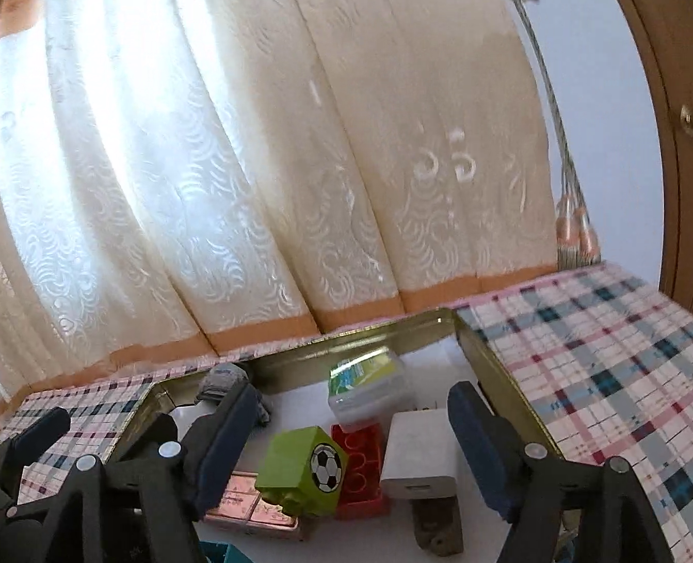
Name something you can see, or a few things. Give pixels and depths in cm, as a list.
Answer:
- dental floss pick box (367, 389): 17.8 cm
- brown block (436, 527): 11.3 cm
- white charger (420, 455): 13.6 cm
- red brick (359, 461): 16.0 cm

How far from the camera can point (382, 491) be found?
13.5 cm

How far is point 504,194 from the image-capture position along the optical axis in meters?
0.292

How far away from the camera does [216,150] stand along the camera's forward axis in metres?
0.273

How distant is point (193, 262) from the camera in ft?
1.081

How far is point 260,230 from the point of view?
31.3 cm

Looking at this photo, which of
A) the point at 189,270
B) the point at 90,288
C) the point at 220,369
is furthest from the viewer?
the point at 90,288

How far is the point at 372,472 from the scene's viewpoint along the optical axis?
15.1 cm

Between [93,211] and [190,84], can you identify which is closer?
[190,84]

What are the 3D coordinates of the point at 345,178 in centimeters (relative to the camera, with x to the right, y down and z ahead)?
(-0.1, -9.8, 29.2)

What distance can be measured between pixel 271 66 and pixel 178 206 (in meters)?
0.171

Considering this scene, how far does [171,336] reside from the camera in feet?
1.211

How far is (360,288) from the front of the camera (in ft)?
1.125

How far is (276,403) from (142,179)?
0.280 meters

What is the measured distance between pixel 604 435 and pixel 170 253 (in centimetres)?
43.7

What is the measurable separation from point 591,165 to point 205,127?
481 millimetres

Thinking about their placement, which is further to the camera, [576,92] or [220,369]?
[576,92]

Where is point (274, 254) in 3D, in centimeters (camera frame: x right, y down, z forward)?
(-7.5, -2.9, 32.4)
